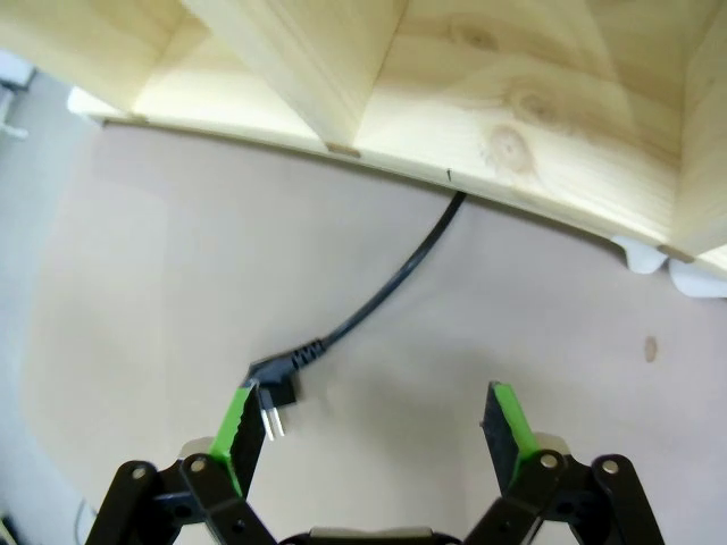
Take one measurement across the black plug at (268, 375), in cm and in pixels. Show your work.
Real span ~ 3.3 cm
Edge pixels: (250, 366), (294, 389)
Span in the image = sqrt((294 - 250)**2 + (389 - 366)**2) = 50 px
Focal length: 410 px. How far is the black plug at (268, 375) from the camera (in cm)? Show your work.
Distance = focal length * real span / span in the image = 410 * 3.3 / 50 = 27.1 cm
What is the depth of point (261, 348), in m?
0.29
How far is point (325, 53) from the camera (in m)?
0.16
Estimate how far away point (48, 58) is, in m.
0.18
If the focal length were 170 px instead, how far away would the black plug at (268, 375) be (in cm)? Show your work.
Distance = focal length * real span / span in the image = 170 * 3.3 / 50 = 11.2 cm
